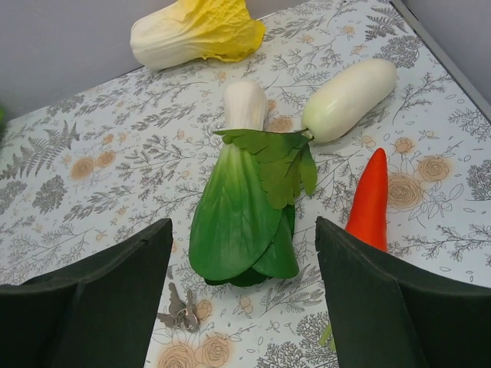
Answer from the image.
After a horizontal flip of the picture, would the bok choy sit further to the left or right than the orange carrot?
Right
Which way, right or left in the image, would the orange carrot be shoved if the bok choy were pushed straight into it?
Right
